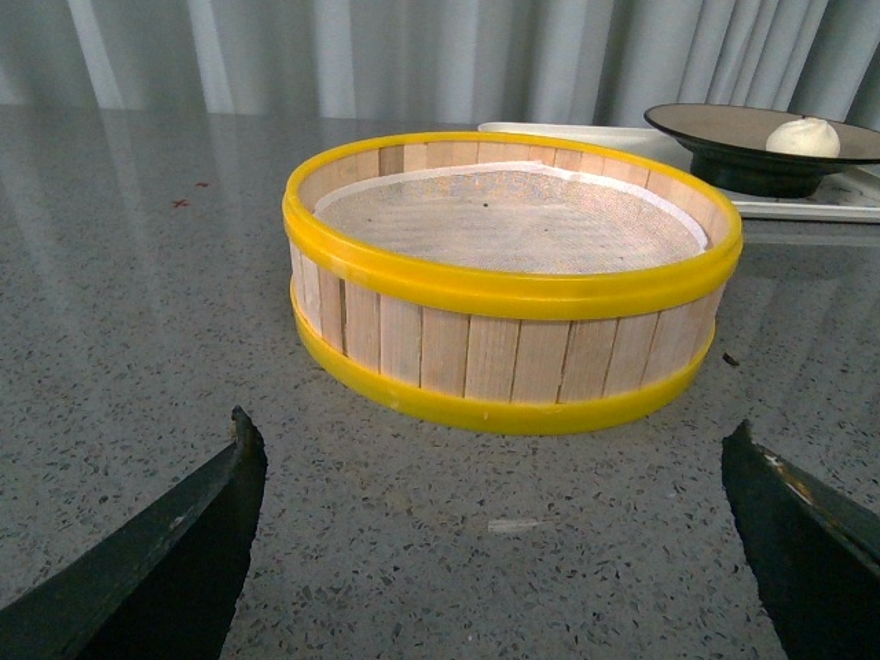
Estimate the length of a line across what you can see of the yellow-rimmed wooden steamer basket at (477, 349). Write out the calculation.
True span ≈ 17.6 cm
Opposite edges: (294, 268), (719, 298)
Span in pixels = √((719 − 294)² + (298 − 268)²) = 426 px
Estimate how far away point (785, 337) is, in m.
0.287
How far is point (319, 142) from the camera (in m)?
0.607
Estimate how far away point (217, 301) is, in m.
0.291
